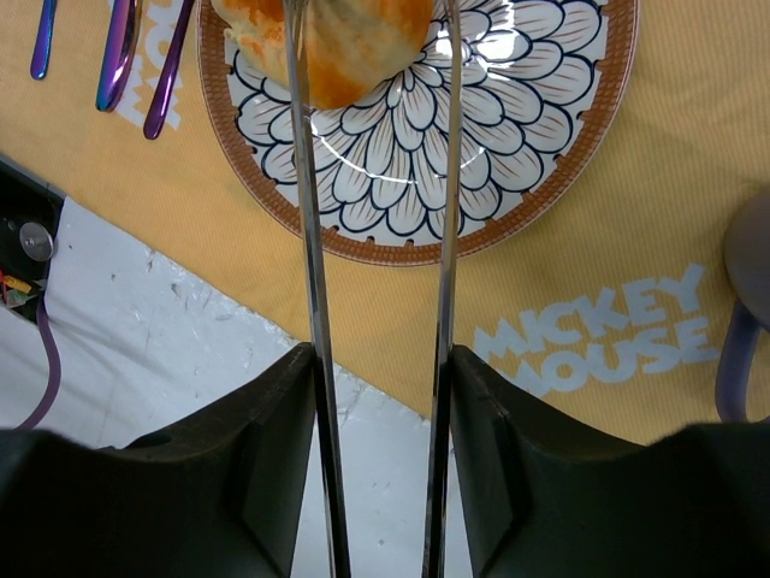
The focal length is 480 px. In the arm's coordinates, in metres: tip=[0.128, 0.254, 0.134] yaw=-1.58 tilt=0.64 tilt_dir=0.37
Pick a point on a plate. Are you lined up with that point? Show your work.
Plate: at (546, 63)
Where the gripper would land if it went straight down: (440, 273)
Offset right in the image ≈ 0.047 m
Offset up in the image ≈ 0.101 m
Image right, in the arm's axes = (cos(yaw), sin(yaw)) = (cos(-1.58), sin(-1.58)) = (-0.009, -1.000)
Image up, in the arm's axes = (-sin(yaw), cos(yaw)) = (1.000, -0.009)
Move = offset right × image right + offset up × image up = 0.047 × (-0.009, -1.000) + 0.101 × (1.000, -0.009) = (0.101, -0.048) m
Goal = tip + move = (0.128, 0.254) + (0.101, -0.048) = (0.229, 0.206) m
Distance to move = √(0.101² + (-0.048)²) = 0.112 m
Lined up (within 0.02 m)? 0.112 ≥ 0.02, so no
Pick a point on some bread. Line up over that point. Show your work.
Bread: at (362, 41)
Where the gripper would land if it went straight down: (440, 273)
Offset right in the image ≈ -0.033 m
Offset up in the image ≈ 0.110 m
Image right, in the arm's axes = (cos(yaw), sin(yaw)) = (cos(-1.58), sin(-1.58)) = (-0.009, -1.000)
Image up, in the arm's axes = (-sin(yaw), cos(yaw)) = (1.000, -0.009)
Move = offset right × image right + offset up × image up = -0.033 × (-0.009, -1.000) + 0.110 × (1.000, -0.009) = (0.110, 0.032) m
Goal = tip + move = (0.128, 0.254) + (0.110, 0.032) = (0.238, 0.286) m
Distance to move = √(0.110² + 0.032²) = 0.115 m
Lined up already (within 0.02 m)? 0.115 ≥ 0.02, so no
